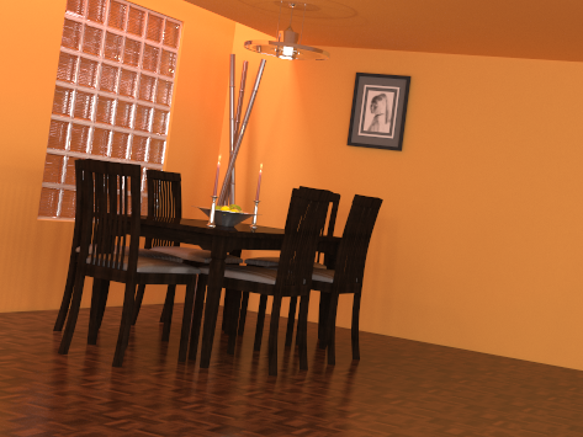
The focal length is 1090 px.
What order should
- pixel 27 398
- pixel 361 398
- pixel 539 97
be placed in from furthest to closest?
1. pixel 539 97
2. pixel 361 398
3. pixel 27 398

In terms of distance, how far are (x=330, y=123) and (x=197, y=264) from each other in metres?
1.71

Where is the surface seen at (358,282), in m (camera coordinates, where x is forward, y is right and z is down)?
(5.35, 0.33, 0.31)

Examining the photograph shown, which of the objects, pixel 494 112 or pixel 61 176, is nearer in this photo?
pixel 61 176

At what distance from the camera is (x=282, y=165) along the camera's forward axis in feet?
22.7

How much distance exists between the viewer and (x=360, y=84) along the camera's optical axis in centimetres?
667

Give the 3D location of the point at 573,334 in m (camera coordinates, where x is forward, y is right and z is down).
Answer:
(6.04, 1.57, 0.64)

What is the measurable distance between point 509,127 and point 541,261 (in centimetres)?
79

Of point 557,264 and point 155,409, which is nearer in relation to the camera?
point 155,409

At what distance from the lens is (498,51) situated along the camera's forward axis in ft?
19.9

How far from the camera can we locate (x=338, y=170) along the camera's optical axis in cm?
674

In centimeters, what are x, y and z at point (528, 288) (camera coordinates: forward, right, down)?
(617, 134, 40)

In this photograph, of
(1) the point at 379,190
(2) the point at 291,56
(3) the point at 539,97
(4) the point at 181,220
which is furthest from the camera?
(1) the point at 379,190

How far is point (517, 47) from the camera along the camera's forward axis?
19.2 feet

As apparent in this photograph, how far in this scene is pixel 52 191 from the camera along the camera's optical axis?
5.75 meters

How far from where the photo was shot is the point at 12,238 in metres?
5.51

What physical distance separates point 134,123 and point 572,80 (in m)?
2.51

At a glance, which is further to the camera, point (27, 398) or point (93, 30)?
point (93, 30)

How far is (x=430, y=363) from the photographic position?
18.2ft

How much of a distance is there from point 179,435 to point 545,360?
330 cm

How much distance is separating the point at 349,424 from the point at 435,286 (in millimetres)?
2735

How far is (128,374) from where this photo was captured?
4215 mm

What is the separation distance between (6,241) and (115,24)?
138 centimetres
